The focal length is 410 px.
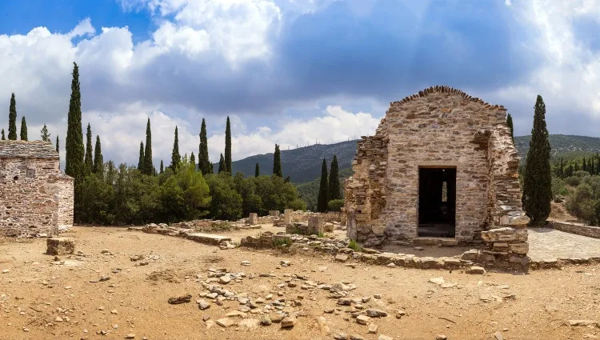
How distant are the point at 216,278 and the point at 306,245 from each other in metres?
3.40

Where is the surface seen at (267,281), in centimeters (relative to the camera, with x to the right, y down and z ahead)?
(-72, 248, 909)

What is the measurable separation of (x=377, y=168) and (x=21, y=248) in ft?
41.7

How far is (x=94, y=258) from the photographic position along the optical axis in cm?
1220

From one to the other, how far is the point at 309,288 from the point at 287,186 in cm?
3071

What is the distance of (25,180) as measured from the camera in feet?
55.9

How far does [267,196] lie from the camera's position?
37844 mm

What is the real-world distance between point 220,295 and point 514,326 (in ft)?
17.4

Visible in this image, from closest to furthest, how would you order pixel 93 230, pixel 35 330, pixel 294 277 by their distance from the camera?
pixel 35 330 < pixel 294 277 < pixel 93 230

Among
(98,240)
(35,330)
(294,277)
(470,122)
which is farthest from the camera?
(98,240)

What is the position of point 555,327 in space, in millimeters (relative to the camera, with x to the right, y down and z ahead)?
(4106, 2532, 6555)

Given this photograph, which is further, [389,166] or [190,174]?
[190,174]

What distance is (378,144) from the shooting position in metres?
13.7

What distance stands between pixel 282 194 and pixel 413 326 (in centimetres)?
3164

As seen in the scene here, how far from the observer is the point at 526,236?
991 centimetres

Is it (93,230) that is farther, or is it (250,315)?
(93,230)

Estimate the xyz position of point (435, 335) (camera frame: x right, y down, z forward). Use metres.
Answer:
(2.19, 2.68, 6.60)

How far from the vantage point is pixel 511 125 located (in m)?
32.3

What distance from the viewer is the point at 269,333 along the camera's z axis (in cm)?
675

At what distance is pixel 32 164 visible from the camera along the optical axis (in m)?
17.1

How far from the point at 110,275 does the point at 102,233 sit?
11.9 meters

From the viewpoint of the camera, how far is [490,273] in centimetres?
966
